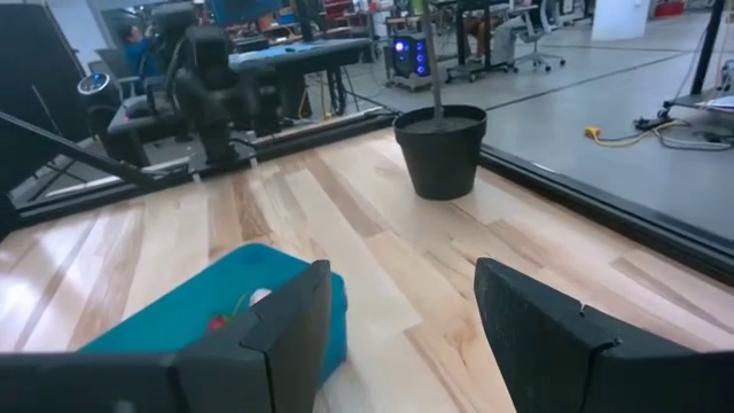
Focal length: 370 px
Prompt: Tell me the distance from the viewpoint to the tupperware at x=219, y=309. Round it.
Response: 32 cm.

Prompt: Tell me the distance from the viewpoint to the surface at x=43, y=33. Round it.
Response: 312 cm.

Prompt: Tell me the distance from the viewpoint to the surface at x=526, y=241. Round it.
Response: 39 cm.

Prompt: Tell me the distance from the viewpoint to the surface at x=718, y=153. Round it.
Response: 221 cm.

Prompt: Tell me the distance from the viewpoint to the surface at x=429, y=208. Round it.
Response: 48 cm.

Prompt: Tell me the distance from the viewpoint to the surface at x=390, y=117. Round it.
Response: 82 cm.

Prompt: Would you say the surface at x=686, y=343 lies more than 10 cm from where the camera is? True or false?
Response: True.

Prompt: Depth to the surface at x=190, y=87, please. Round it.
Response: 51 cm.

